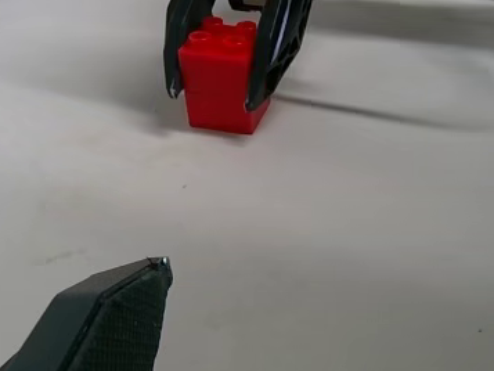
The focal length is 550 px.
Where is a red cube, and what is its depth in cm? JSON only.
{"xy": [219, 79], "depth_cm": 23.7}
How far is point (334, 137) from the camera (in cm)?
26.1
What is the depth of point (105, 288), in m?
0.079
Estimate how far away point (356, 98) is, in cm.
28.5
